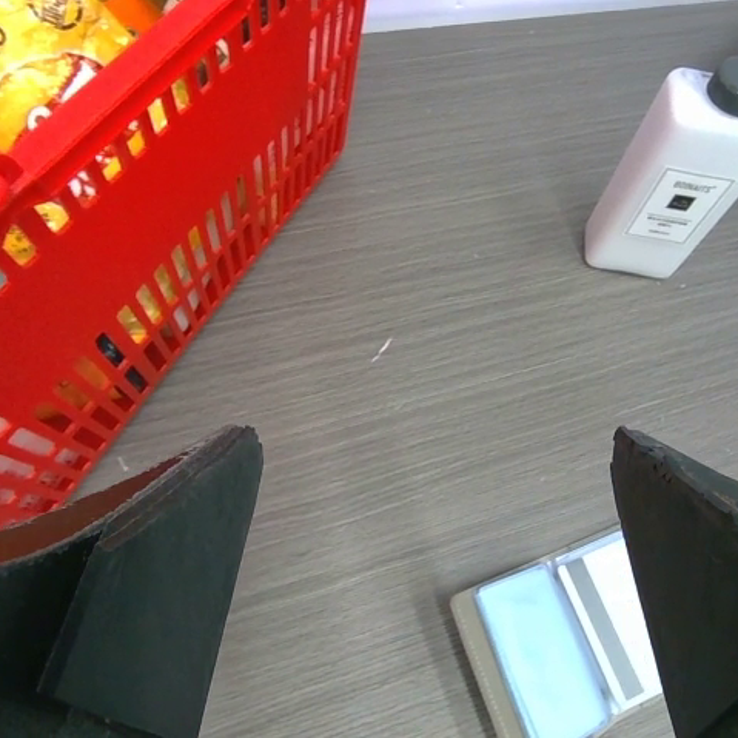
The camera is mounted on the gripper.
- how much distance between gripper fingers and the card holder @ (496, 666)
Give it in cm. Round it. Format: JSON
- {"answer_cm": 24}
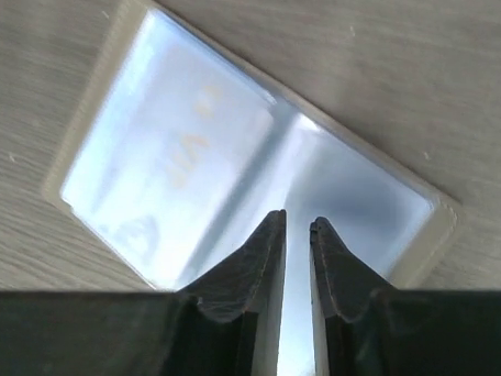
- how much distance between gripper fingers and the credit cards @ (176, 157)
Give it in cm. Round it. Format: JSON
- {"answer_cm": 6}
